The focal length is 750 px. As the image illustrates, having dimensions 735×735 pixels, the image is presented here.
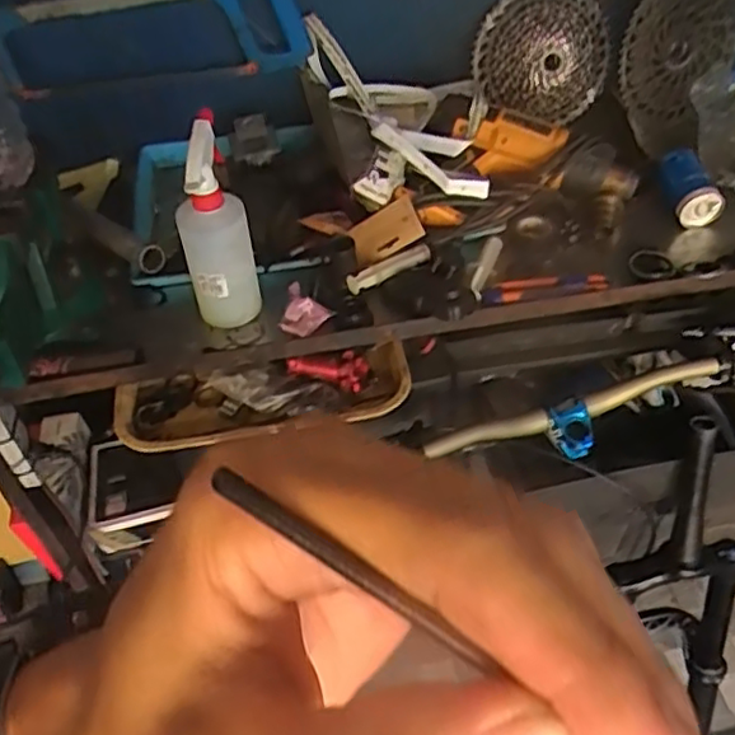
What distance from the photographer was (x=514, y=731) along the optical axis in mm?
117

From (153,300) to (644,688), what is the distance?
0.859 metres

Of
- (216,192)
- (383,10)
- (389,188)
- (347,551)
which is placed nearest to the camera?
(347,551)

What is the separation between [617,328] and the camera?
0.947 meters

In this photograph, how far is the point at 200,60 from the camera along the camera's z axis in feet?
3.117

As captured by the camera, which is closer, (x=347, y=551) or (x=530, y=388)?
(x=347, y=551)

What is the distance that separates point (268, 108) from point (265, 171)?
100mm

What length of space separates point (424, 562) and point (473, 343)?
32.66 inches

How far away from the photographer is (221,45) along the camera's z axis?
3.041ft

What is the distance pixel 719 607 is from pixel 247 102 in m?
0.938

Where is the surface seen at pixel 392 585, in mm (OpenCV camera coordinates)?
(4, 38, 129)

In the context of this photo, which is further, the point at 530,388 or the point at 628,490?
the point at 530,388

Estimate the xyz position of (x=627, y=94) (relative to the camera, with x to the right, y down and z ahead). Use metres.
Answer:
(0.355, -0.373, 1.022)

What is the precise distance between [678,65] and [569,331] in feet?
1.379

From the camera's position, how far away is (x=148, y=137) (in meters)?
1.040

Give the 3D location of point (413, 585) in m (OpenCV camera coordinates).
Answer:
(0.008, 0.037, 0.126)

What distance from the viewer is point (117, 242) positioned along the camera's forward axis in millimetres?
874

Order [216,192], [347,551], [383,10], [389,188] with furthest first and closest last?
[383,10], [389,188], [216,192], [347,551]

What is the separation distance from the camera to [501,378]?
3.435 ft

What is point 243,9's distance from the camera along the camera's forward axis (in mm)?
872

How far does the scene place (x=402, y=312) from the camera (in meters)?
0.834

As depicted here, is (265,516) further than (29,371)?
No

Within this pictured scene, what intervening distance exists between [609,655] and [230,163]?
973 mm
